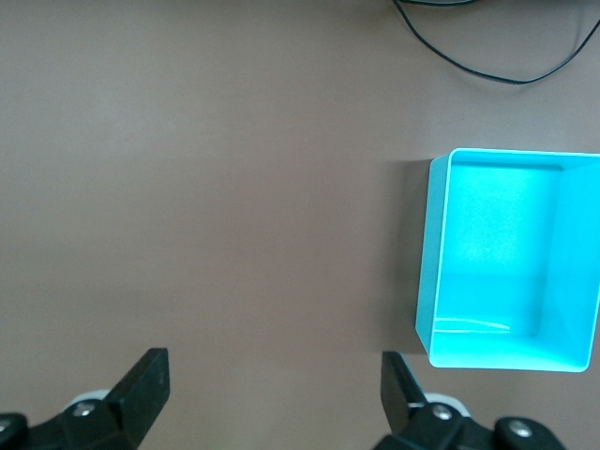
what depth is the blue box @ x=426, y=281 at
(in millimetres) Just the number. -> 579
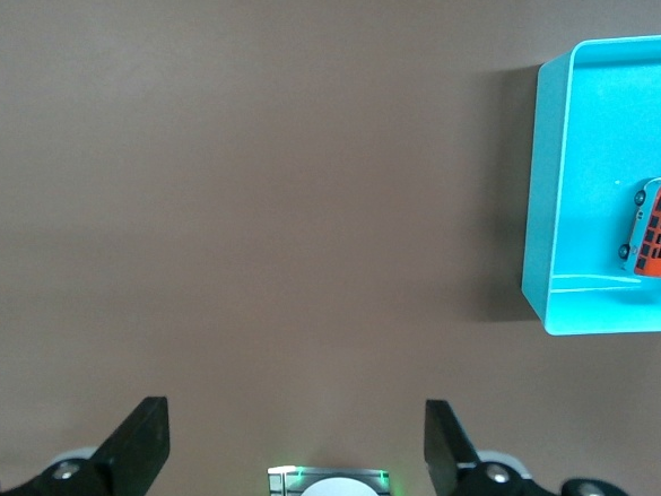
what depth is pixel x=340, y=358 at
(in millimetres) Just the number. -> 648
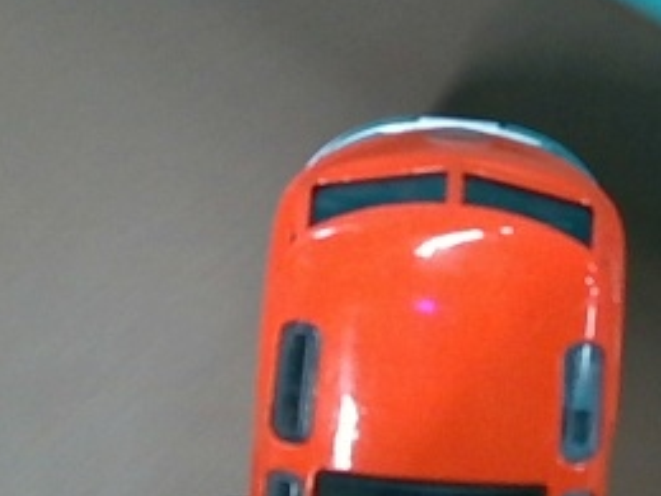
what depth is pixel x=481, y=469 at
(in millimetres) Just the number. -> 118
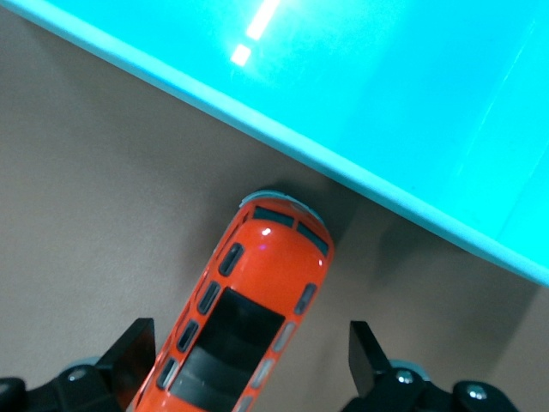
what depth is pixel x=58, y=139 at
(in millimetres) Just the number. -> 177
